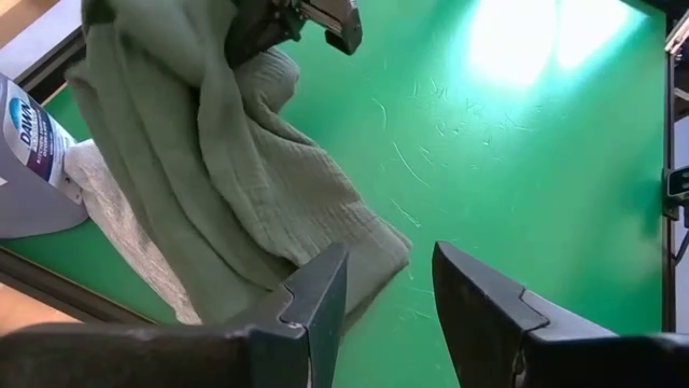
i need the depth for point column 450, row 197
about 42 centimeters
Is it the case that point column 550, row 295 is closer to the camera than point column 146, row 260? Reply YES or NO.
NO
depth check: the light grey garment at column 128, row 243 vs point column 492, row 122, which is farther
point column 492, row 122
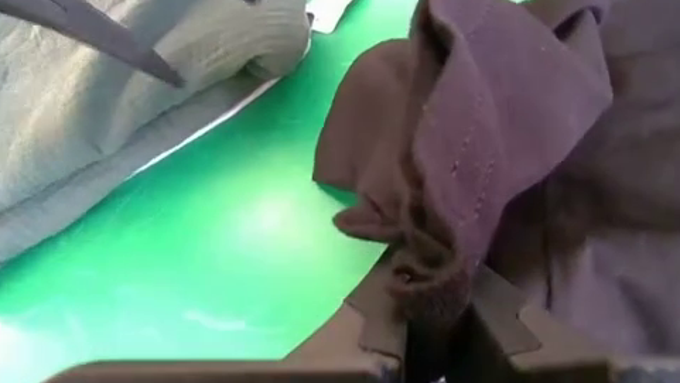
i need the depth for point column 364, row 26
about 31 centimeters
Is it the case that point column 662, row 322 is closer to the camera than the black garment at column 424, row 253? Reply YES or NO.
NO
depth check: point column 259, row 337 vs point column 245, row 382, which is farther
point column 259, row 337
